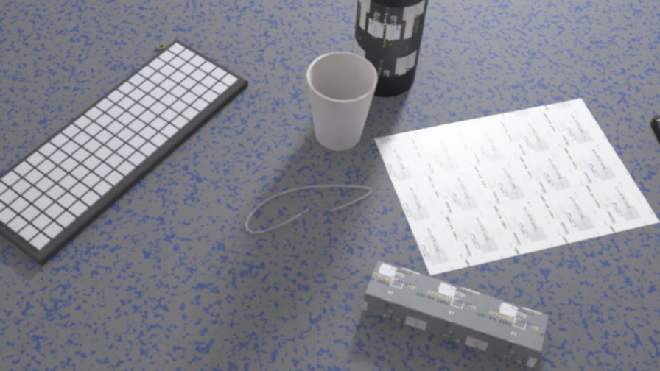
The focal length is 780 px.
Depth to the spot at (x=90, y=168), please. Measure in mm. Return JSON. Answer: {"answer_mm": 943}
Find the distance between the keyboard @ (x=110, y=149) and the camera. Measure in mm. Return JSON. Answer: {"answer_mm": 965}
Who's farther from the camera here, the spot at (x=405, y=286) or the spot at (x=173, y=112)? Return JSON. Answer: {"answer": "spot at (x=173, y=112)"}
